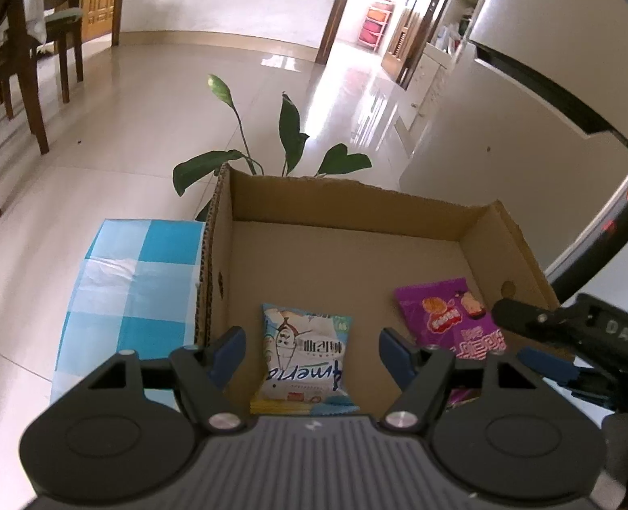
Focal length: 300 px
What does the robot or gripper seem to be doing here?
It seems to be picking up or packing snack packets in an open cardboard box.
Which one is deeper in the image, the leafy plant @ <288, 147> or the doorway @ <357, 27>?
The doorway
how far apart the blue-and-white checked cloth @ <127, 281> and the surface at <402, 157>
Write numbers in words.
Forty-six inches
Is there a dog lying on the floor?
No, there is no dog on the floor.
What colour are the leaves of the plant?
Green
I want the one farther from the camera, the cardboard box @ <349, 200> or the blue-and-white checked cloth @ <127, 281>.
The cardboard box
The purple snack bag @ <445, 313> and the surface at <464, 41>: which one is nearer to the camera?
The purple snack bag @ <445, 313>
